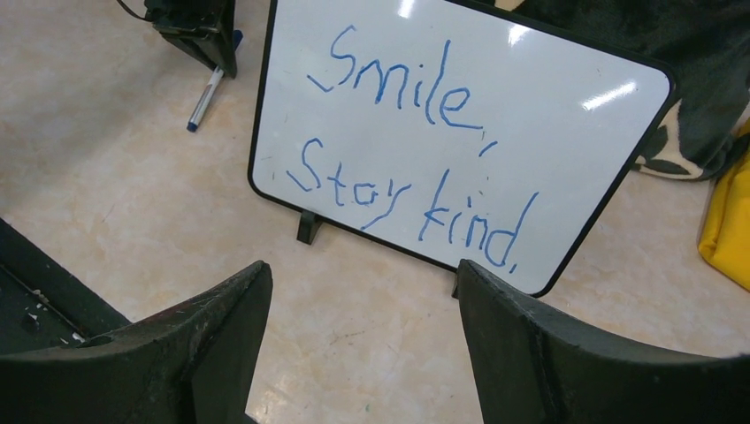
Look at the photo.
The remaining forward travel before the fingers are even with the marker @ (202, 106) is 28.7 cm.
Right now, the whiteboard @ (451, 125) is 18.7 cm from the gripper tips.
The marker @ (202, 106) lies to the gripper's left.
